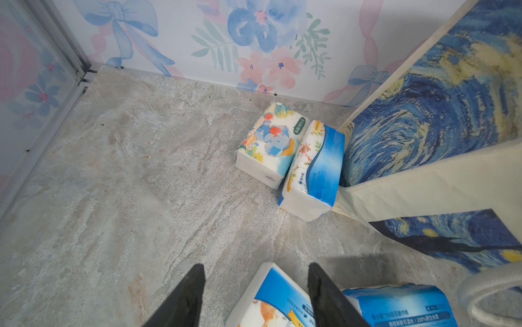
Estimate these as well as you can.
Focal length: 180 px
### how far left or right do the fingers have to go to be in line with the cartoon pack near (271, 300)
0.016 meters to the right

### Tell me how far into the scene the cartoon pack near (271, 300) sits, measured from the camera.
0.208 meters

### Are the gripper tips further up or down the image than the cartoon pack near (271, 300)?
up

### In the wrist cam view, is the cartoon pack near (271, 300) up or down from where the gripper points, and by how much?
0.133 meters down

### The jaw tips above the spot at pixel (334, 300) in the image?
yes

